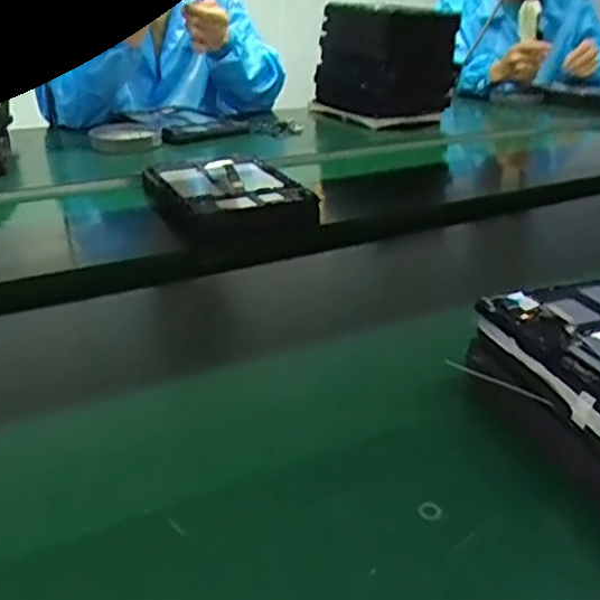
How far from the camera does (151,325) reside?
1253 mm

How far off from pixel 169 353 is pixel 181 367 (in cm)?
3.6

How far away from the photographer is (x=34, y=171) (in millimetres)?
1145

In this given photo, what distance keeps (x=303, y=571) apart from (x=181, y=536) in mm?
62

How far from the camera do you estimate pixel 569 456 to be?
362mm

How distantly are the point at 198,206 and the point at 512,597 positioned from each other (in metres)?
0.538

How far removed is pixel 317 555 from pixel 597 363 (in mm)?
181

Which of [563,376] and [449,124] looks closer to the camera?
[563,376]

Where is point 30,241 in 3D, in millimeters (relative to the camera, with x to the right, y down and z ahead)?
(-474, -103, 1174)

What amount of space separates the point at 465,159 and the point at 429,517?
1.231m

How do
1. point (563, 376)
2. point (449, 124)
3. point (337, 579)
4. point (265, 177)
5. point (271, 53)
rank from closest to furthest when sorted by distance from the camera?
1. point (337, 579)
2. point (563, 376)
3. point (265, 177)
4. point (271, 53)
5. point (449, 124)

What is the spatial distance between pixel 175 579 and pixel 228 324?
1004 millimetres

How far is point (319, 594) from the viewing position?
296mm

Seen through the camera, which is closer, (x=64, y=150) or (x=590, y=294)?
(x=590, y=294)

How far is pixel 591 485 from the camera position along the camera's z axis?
34.7 centimetres

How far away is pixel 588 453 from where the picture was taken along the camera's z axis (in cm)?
34.7

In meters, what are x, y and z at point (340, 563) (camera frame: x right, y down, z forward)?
(0.019, 0.122, 0.311)

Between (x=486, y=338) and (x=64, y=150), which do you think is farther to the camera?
(x=64, y=150)

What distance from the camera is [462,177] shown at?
4.902 ft

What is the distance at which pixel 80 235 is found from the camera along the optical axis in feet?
4.028

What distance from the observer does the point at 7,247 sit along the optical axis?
1.149 metres

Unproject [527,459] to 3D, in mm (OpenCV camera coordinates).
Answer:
(134, 94, 394)

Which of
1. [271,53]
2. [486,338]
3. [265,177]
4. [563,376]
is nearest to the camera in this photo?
[563,376]
